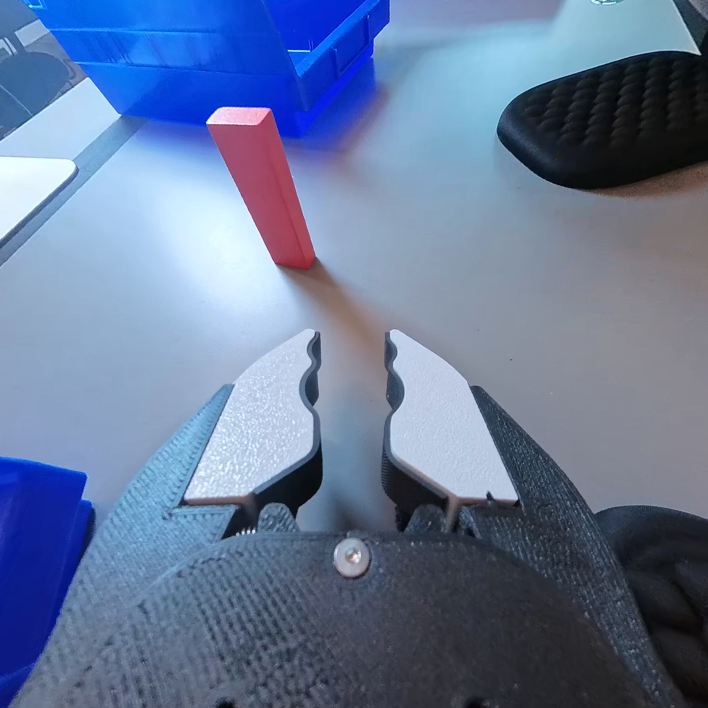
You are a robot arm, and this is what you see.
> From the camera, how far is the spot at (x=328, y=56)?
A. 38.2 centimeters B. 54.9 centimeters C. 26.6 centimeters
C.
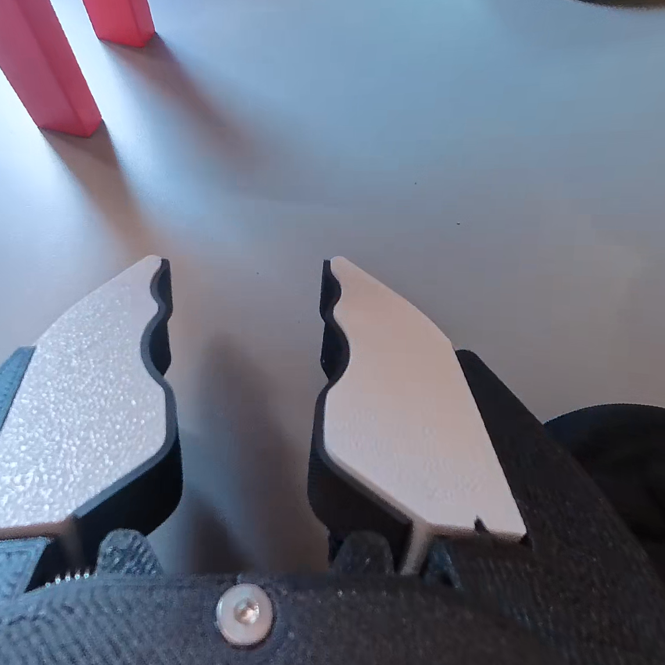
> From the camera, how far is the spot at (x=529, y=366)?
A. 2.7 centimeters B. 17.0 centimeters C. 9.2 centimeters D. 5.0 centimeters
B.
